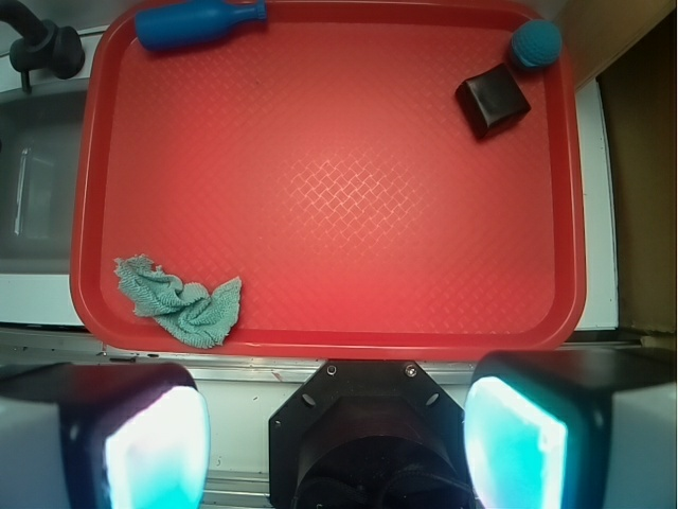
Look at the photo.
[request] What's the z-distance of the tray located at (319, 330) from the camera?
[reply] 28.5 cm.
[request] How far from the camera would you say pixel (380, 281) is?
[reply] Its depth is about 28.8 cm.
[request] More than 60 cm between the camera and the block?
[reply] no
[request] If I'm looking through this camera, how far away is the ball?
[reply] 27.4 cm or so.
